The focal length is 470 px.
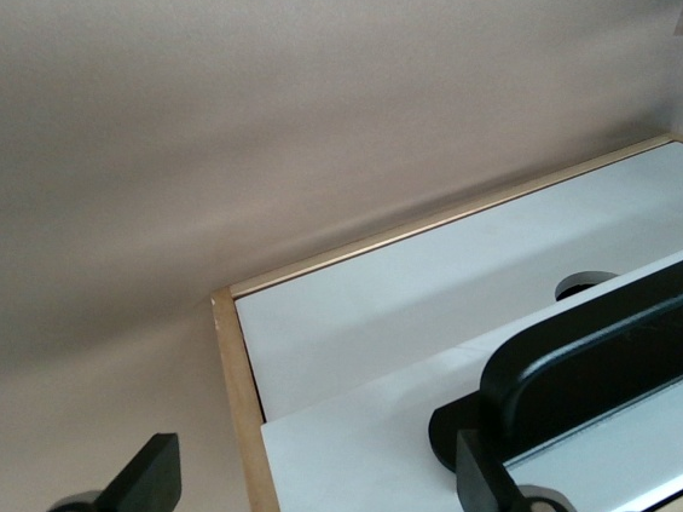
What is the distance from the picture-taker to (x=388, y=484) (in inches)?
6.48

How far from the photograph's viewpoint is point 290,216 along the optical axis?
0.896ft

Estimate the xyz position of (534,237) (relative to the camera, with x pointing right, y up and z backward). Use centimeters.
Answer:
(11.5, 1.1, -27.7)

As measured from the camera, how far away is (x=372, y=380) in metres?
0.205

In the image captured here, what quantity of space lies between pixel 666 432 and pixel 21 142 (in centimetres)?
28.6

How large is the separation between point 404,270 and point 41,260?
0.191 metres

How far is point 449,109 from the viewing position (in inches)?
10.84

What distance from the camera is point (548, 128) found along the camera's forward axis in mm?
309

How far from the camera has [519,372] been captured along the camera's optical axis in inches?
5.85

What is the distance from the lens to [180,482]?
0.151 metres

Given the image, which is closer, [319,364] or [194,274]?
[319,364]

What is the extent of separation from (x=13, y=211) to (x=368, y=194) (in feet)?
0.598

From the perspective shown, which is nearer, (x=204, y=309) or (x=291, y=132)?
(x=291, y=132)

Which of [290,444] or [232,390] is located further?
[232,390]

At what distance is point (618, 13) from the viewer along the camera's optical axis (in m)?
0.284

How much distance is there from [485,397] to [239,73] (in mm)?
181

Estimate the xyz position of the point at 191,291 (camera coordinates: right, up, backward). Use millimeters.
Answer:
(-87, -21, -275)
